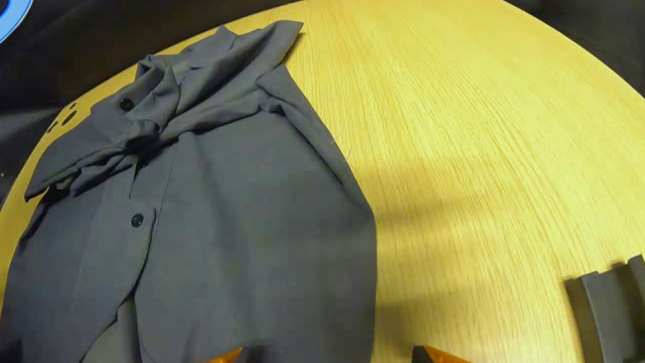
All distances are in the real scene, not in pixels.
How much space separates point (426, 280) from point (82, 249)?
1.026 ft

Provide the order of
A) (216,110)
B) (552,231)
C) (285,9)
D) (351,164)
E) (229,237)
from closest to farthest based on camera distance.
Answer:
(552,231)
(229,237)
(351,164)
(216,110)
(285,9)

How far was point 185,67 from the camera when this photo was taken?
48.6cm

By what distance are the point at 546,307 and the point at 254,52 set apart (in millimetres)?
414

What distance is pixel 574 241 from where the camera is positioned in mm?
142

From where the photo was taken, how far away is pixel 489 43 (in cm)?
30.8

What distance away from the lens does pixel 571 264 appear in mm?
134

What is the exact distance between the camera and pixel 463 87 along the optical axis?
25.9cm

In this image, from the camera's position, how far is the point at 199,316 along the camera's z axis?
0.17m

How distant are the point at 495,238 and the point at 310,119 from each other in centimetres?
16.2

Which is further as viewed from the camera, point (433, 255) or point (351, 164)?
point (351, 164)

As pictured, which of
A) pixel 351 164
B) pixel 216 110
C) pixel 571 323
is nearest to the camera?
pixel 571 323

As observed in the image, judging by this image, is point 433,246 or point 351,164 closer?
point 433,246

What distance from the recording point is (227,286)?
6.95 inches

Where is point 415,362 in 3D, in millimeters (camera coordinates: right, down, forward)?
(40, 86, 111)

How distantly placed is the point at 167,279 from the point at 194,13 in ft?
2.14

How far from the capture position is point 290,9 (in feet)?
1.84

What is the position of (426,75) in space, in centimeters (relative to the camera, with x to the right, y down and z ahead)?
(10.0, -12.0, 28.5)

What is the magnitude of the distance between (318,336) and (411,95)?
22.9 centimetres

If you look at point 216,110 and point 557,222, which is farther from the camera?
point 216,110

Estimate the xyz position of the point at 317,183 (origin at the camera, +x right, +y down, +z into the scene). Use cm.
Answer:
(-0.3, 0.1, 21.7)

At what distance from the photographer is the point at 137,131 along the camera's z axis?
0.882 ft

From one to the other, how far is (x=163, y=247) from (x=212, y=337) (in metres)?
0.09
